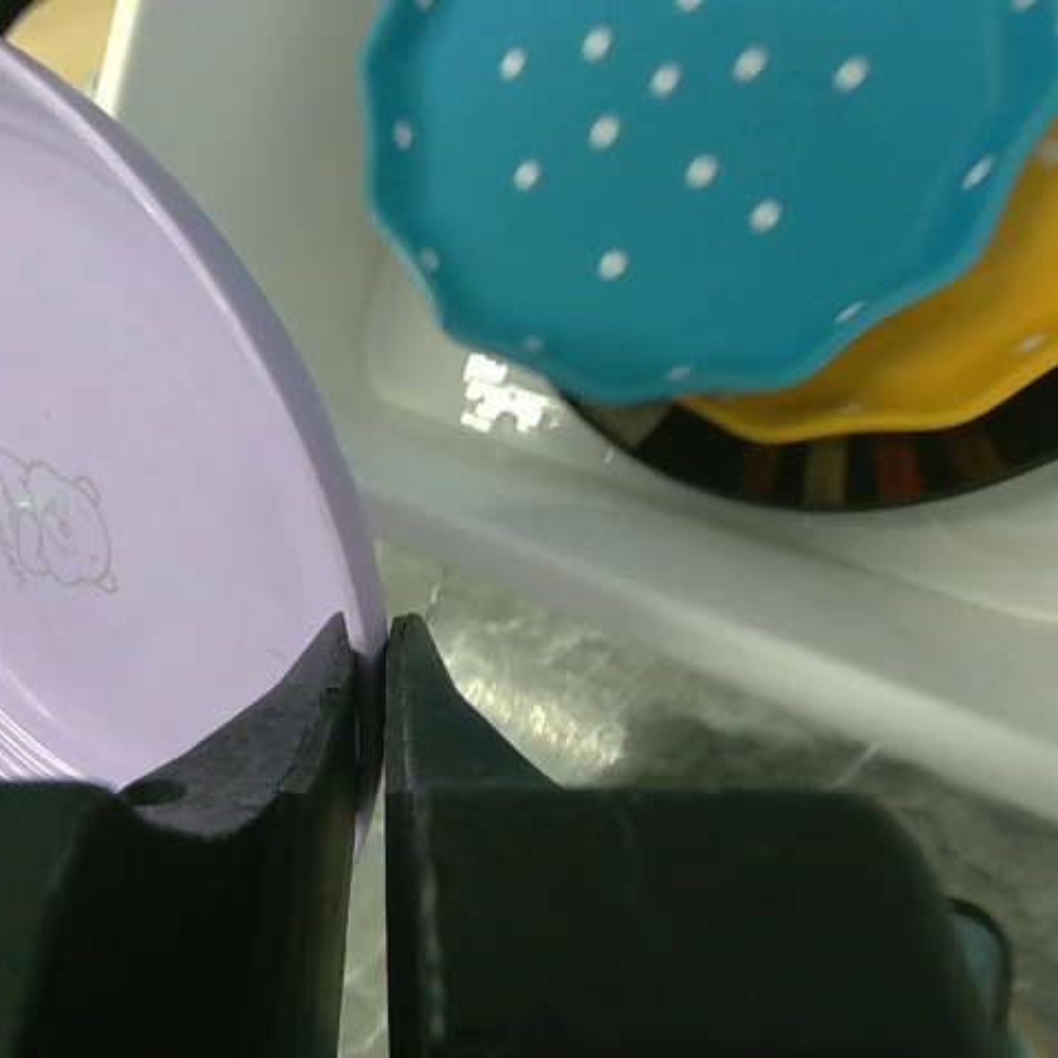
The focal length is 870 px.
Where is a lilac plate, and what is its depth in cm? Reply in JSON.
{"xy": [9, 430], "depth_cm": 18.2}
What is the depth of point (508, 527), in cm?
21.1
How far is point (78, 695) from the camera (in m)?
0.207
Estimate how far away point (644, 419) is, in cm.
29.0
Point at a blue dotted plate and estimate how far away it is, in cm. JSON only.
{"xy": [646, 199], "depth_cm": 26.3}
